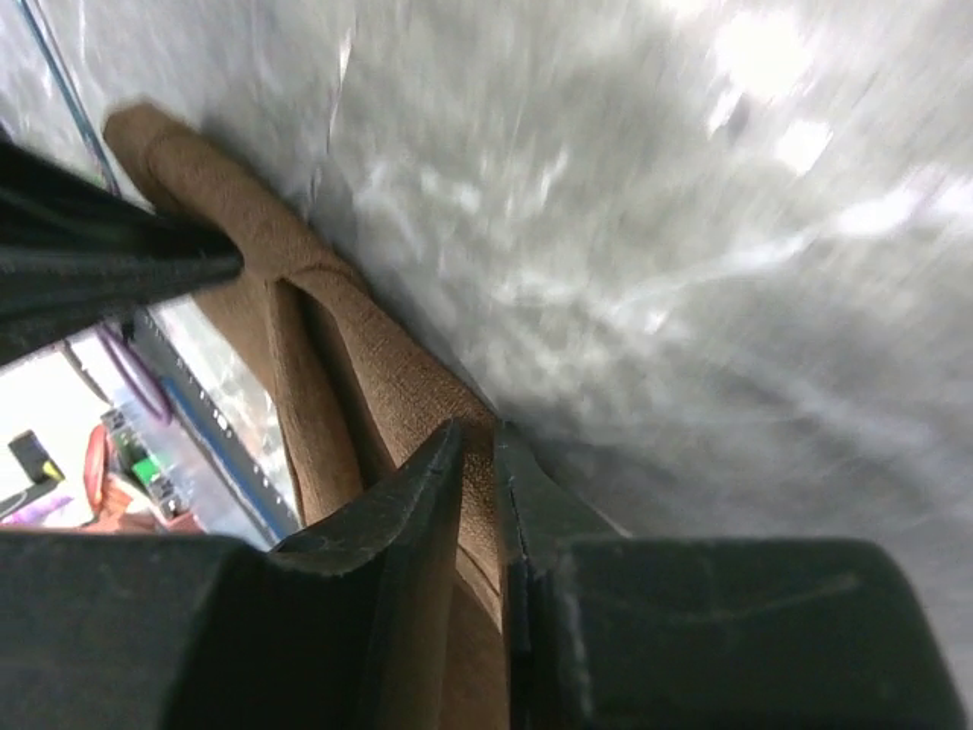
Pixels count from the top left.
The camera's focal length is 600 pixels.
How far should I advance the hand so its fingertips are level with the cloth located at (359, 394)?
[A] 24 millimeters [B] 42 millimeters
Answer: A
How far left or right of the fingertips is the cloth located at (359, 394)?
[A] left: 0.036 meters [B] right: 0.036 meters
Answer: A
